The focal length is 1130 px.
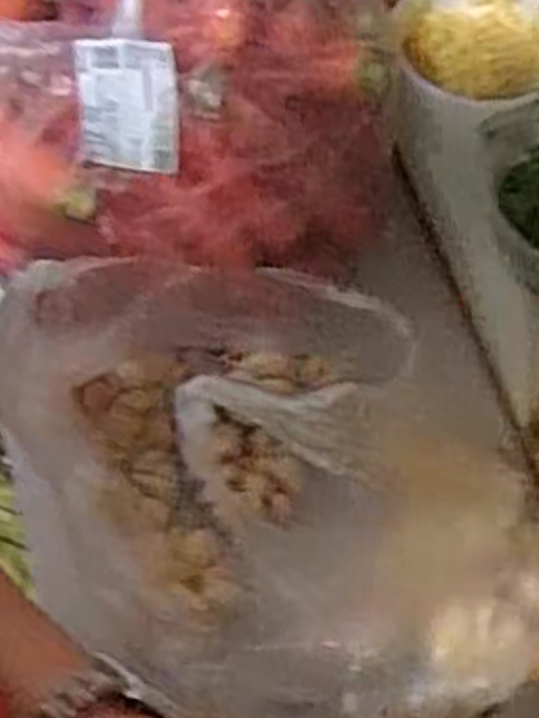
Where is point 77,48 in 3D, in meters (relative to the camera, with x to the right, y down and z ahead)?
(-0.097, -0.157, 0.581)

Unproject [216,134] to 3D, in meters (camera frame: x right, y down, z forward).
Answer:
(-0.028, -0.120, 0.609)

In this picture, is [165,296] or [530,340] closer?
[165,296]

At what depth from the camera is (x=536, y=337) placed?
25.64 inches

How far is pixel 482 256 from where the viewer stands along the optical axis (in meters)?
0.654

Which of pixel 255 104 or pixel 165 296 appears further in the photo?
pixel 255 104

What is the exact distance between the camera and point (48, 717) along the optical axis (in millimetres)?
389

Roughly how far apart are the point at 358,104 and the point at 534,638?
296mm

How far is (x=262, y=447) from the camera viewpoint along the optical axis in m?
0.600

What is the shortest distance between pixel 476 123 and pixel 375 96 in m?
0.095

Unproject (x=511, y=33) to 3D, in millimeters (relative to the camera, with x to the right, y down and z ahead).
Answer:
(159, -214, 737)

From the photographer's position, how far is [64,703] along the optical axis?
0.392 m

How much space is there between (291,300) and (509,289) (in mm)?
161

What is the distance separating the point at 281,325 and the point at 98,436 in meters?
0.107

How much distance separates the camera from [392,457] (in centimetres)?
54.2

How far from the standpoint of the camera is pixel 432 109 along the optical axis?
685 mm

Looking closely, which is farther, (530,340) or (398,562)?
(530,340)

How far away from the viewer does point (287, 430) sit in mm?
447

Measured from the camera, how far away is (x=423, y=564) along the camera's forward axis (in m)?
0.535

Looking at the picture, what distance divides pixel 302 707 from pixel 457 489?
0.123 metres

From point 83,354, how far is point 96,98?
0.460 feet
